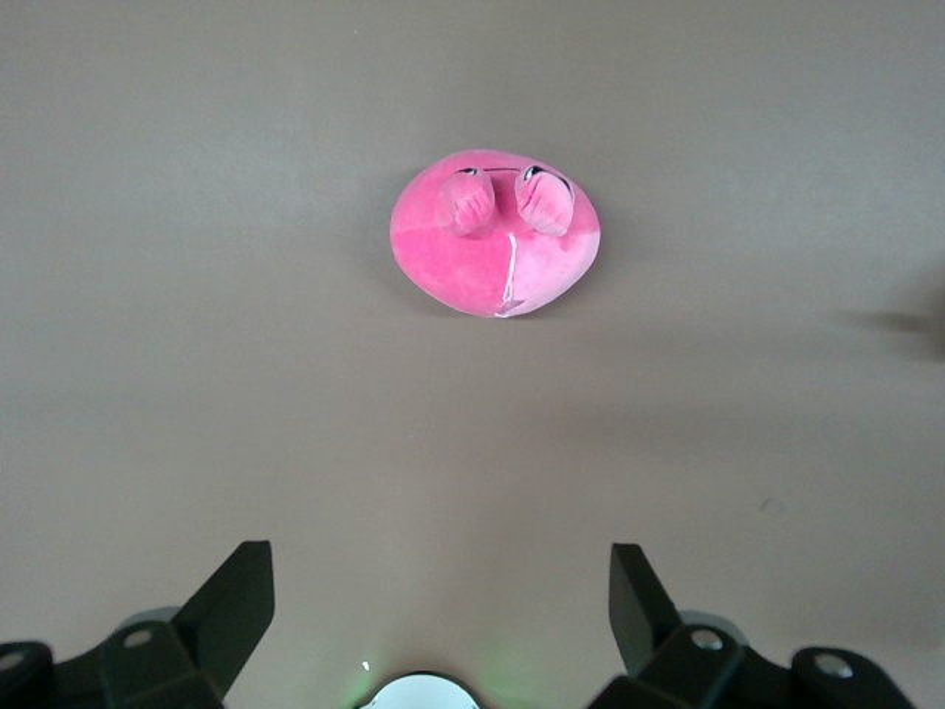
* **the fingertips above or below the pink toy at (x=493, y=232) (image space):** below
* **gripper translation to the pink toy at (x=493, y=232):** right by 24 millimetres, then up by 140 millimetres, then forward by 321 millimetres
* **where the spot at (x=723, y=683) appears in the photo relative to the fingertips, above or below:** below
